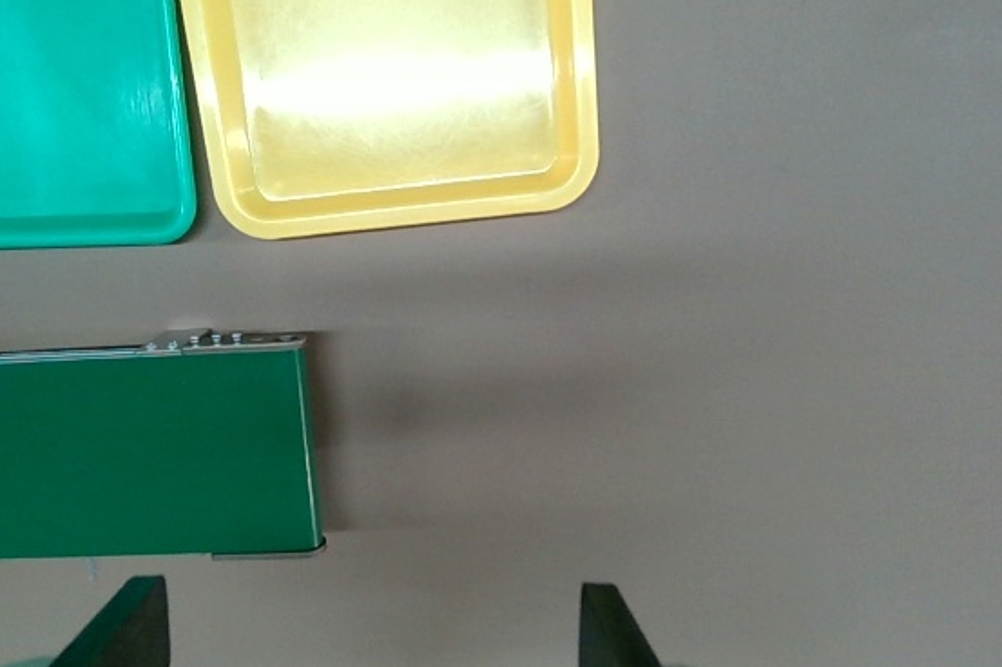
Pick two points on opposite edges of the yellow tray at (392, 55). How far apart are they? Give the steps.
Physical size ≈ 26.7 cm
Edges: (193, 73), (594, 56)
Apparent size = √((594 - 193)² + (73 - 56)²) = 401 px
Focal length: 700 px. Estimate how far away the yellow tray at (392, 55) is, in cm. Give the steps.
Depth = focal length · physical size / apparent size = 700 · 26.7 / 401 = 46.6 cm
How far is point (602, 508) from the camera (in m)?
0.56
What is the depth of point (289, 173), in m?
0.51
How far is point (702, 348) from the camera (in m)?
0.53
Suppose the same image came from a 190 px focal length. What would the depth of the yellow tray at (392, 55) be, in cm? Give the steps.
Depth = focal length · physical size / apparent size = 190 · 26.7 / 401 = 12.7 cm
